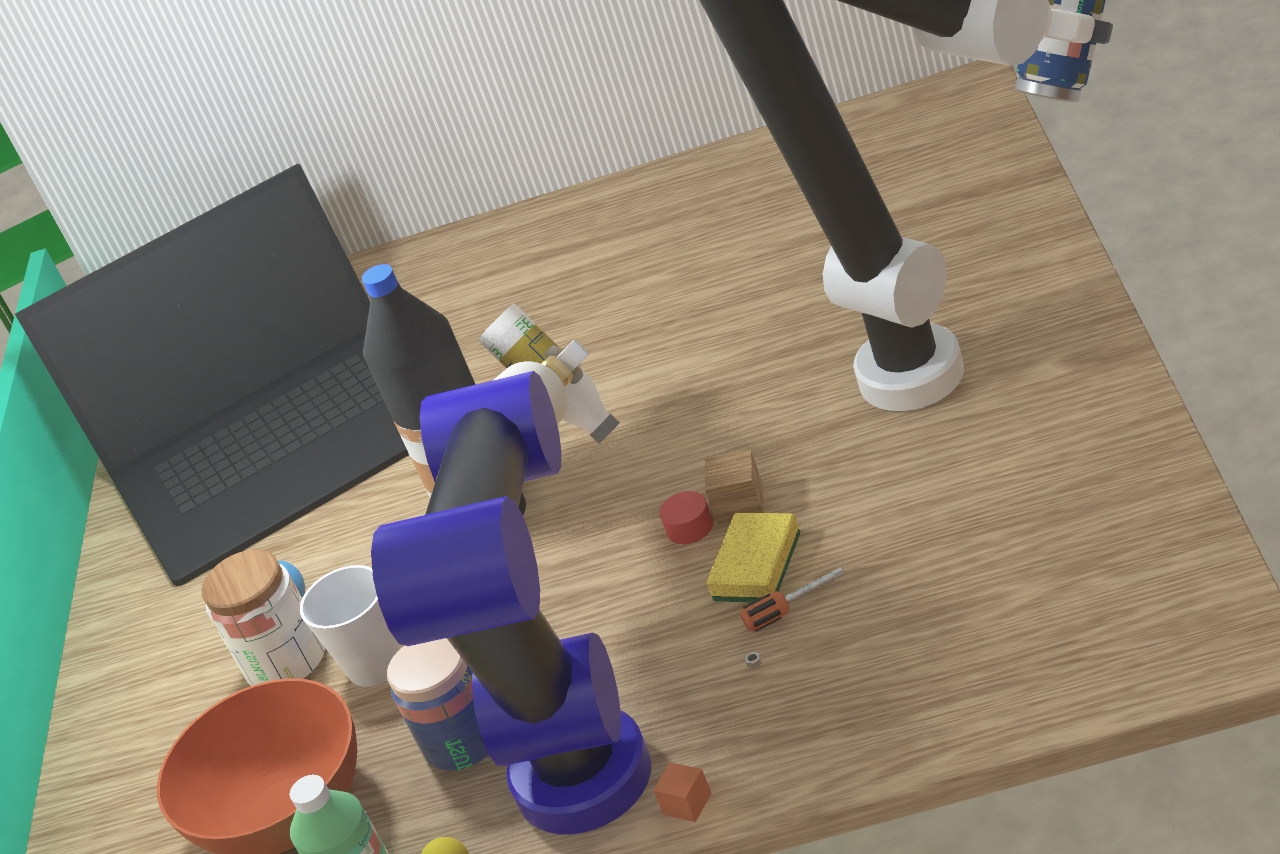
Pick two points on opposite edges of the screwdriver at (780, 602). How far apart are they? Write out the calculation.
Real size ≈ 10.4 cm
Endpoints: (743, 622), (842, 570)
Size in pixels = √((842 - 743)² + (622 - 570)²) = 112 px
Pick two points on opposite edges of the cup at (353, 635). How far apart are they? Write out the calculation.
Real size ≈ 11.4 cm
Endpoints: (328, 573), (373, 685)
Size in pixels = √((373 - 328)² + (685 - 573)²) = 121 px
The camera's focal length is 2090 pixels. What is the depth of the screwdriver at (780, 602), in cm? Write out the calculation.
Distance = focal length · real size / size in pixels = 2090 · 10.4 / 112 = 194.1 cm
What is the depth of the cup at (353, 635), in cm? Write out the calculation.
Distance = focal length · real size / size in pixels = 2090 · 11.4 / 121 = 196.9 cm
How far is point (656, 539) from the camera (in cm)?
203.8
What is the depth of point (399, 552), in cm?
154.3
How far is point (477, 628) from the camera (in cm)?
156.2
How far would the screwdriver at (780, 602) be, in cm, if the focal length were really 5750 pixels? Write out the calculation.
Distance = focal length · real size / size in pixels = 5750 · 10.4 / 112 = 533.9 cm
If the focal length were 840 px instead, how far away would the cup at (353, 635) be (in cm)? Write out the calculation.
Distance = focal length · real size / size in pixels = 840 · 11.4 / 121 = 79.1 cm
